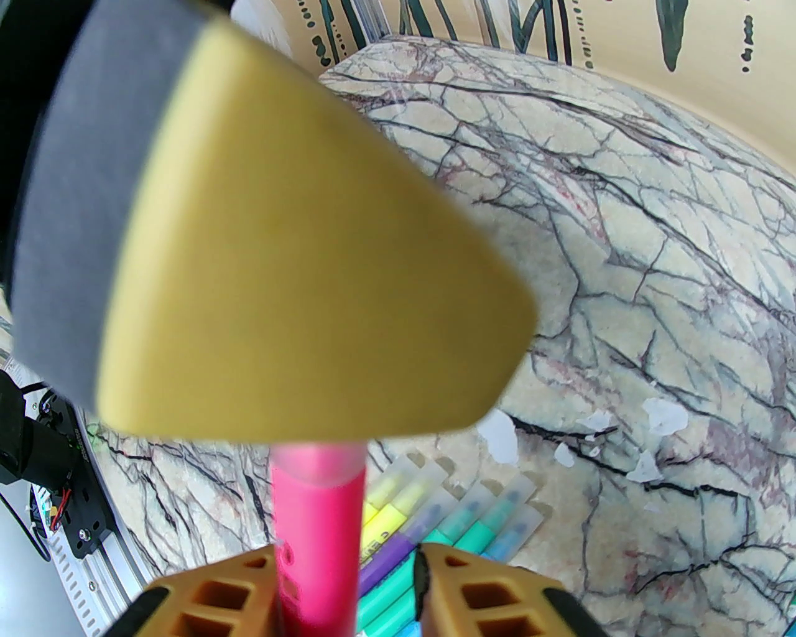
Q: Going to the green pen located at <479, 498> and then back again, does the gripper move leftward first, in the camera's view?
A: No
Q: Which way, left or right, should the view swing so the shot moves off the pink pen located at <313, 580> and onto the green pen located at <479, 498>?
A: Right
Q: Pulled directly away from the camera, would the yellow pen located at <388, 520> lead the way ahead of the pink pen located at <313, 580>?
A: Yes
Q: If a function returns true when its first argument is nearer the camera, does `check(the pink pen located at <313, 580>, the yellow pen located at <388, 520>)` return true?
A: Yes
